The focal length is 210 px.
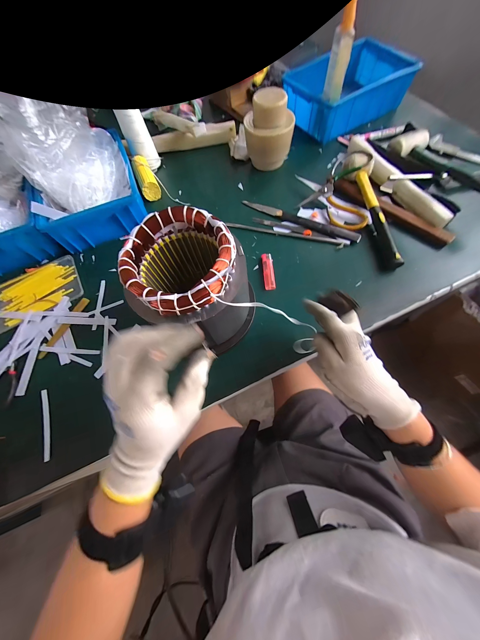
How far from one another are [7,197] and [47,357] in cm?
39.1

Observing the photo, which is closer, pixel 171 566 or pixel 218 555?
pixel 218 555

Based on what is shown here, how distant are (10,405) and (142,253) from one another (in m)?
0.360

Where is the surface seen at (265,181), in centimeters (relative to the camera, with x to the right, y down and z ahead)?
(6.4, -34.4, 53.0)

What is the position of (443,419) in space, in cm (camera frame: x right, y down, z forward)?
(96.5, 47.3, 101.6)

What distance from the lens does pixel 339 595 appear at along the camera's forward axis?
0.182 metres

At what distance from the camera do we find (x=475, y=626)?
0.148m

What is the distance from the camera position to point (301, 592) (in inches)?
7.75

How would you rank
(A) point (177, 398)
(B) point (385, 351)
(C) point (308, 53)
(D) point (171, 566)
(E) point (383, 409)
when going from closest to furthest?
(A) point (177, 398), (E) point (383, 409), (D) point (171, 566), (C) point (308, 53), (B) point (385, 351)

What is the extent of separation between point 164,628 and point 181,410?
2.111ft

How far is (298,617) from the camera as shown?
181 mm

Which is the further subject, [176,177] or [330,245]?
[176,177]

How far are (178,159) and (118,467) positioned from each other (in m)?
0.733

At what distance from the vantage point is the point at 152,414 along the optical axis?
0.545 feet

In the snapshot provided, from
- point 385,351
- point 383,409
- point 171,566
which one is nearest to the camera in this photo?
point 383,409

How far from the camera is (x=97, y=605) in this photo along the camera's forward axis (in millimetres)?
198

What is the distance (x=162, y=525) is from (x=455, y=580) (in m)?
0.610

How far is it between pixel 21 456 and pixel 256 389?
84.1cm

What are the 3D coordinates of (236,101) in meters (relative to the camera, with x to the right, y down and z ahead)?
(-0.009, -0.665, 0.652)

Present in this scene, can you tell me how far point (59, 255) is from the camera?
0.487 metres

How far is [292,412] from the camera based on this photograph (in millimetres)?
509

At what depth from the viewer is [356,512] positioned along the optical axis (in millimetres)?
328

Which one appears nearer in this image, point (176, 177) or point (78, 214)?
point (78, 214)
